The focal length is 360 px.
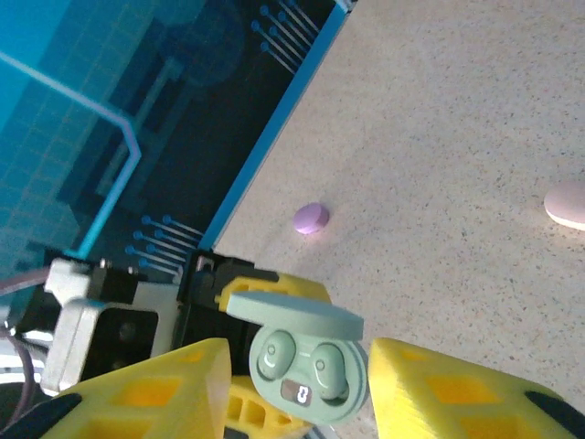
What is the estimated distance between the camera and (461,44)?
0.513 metres

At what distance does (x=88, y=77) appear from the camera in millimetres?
617

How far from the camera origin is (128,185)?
2.348 feet

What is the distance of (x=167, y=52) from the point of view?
67.1 cm

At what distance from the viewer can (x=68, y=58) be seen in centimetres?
59.3

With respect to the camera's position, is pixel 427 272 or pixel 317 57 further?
pixel 317 57

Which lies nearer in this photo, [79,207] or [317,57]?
[79,207]

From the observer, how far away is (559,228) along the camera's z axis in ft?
1.132

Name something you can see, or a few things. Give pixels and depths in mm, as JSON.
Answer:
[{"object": "purple case", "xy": [311, 218], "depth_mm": 556}]

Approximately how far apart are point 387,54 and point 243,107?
1.064 ft

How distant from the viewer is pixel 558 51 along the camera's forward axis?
411 millimetres

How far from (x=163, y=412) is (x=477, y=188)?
0.435 m

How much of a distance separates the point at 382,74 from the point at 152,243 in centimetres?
57.6

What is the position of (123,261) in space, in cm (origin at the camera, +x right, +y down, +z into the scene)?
(-36.3, 8.1, 76.0)

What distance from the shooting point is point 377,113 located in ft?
1.903

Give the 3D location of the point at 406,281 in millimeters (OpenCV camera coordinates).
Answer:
(137, 71, 435)

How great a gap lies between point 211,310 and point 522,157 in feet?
1.234

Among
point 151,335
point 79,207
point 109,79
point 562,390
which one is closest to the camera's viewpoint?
point 151,335
